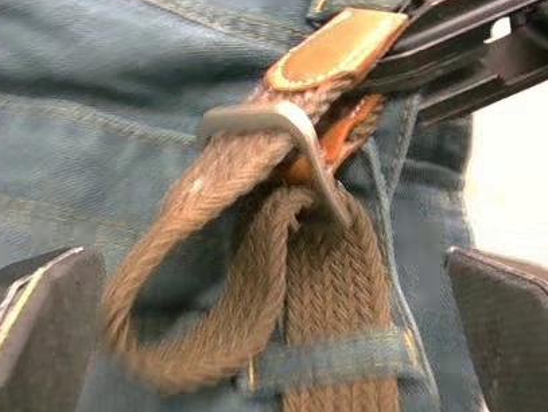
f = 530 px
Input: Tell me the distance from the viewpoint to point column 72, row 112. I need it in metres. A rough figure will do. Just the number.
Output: 0.18
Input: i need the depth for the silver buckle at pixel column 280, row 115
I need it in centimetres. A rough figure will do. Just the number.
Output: 14
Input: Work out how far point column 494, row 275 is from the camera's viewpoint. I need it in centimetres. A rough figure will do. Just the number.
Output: 8
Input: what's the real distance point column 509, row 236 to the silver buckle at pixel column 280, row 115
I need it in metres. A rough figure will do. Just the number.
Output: 0.13
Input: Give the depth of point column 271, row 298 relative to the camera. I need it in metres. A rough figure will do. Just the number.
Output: 0.15
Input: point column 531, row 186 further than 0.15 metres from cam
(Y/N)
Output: Y
